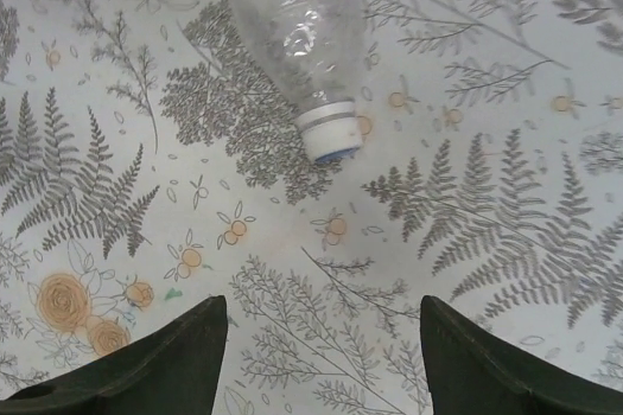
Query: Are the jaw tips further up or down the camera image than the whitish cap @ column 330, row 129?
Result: Down
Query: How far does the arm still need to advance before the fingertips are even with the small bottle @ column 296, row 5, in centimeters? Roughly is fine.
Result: About 15 cm
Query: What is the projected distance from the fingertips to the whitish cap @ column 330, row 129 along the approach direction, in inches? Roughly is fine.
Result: About 4 in
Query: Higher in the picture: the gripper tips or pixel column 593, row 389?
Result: The gripper tips
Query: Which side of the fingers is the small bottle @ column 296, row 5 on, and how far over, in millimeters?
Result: Left by 14 mm
